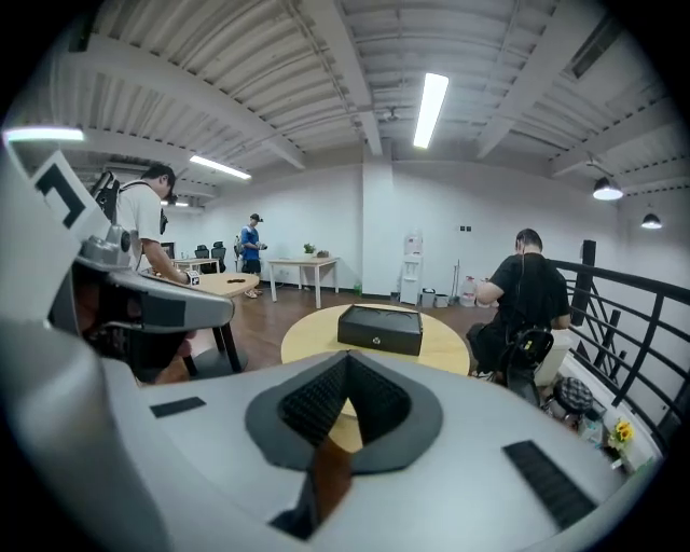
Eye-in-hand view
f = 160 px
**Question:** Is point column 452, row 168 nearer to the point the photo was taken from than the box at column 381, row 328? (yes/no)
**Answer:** no

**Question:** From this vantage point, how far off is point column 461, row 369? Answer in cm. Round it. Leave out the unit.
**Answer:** 32

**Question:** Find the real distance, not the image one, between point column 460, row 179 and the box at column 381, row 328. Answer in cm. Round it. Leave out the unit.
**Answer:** 325

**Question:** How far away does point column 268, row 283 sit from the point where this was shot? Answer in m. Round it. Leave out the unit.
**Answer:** 3.89

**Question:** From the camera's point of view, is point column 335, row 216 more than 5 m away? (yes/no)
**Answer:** no

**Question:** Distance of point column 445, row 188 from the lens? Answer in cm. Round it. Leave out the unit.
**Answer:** 240

